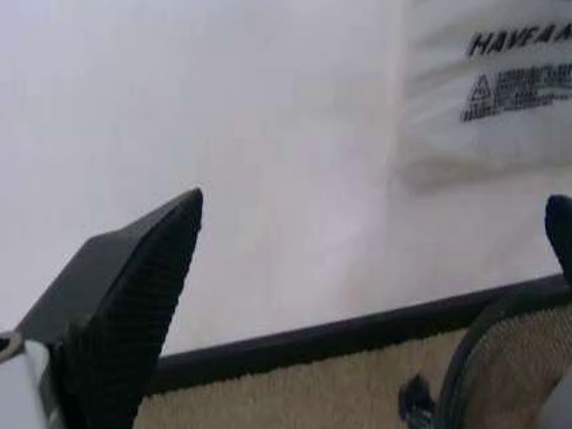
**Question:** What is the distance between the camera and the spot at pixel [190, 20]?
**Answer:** 34.8 centimeters.

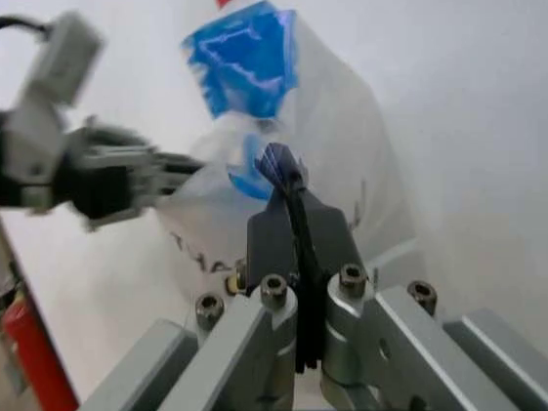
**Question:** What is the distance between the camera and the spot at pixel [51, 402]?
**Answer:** 87.9 centimeters.

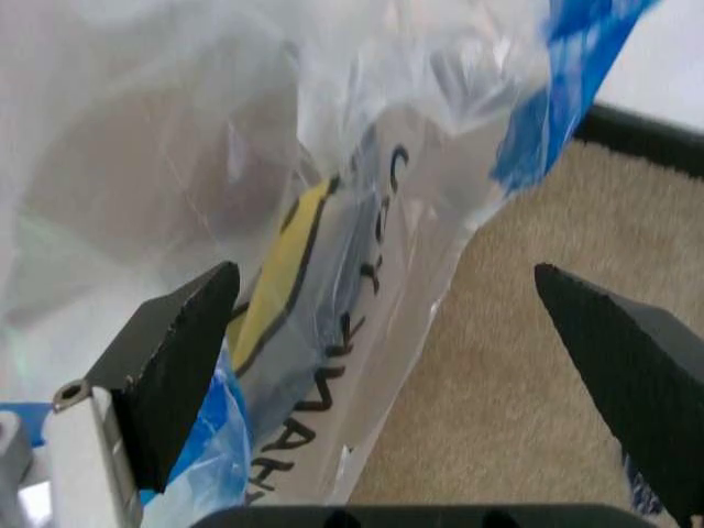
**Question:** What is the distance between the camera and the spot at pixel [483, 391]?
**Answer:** 39.3 centimeters.

